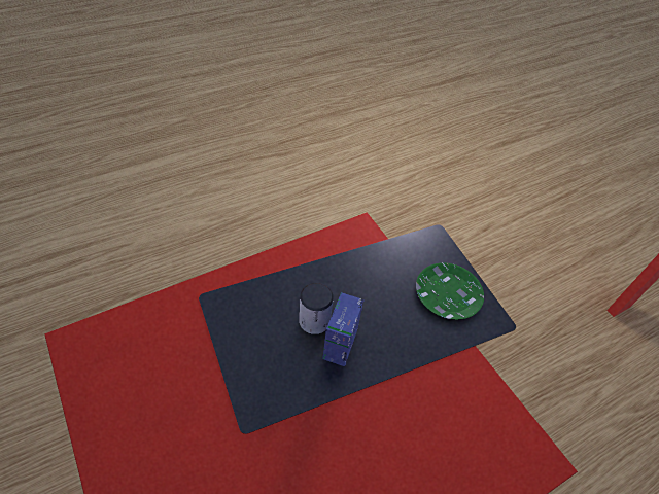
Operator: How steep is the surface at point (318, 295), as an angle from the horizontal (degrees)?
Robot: 0 degrees.
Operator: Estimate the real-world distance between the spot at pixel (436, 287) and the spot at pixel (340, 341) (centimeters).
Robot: 35.4 cm.
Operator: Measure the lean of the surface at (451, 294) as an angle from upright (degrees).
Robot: 90 degrees.
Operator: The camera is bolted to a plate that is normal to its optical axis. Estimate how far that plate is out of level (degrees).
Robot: 40 degrees.
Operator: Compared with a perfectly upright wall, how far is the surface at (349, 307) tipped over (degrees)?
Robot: 90 degrees.
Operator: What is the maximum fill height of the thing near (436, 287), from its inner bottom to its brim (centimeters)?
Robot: 0.9 cm.
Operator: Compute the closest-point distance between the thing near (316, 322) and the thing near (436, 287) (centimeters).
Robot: 23.1 cm.
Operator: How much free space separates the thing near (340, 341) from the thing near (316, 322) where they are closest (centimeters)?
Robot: 1.4 cm.
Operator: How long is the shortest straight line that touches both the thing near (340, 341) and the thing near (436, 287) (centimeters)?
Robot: 18.2 cm.
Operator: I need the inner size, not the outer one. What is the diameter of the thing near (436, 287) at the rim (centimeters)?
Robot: 16.3 cm.
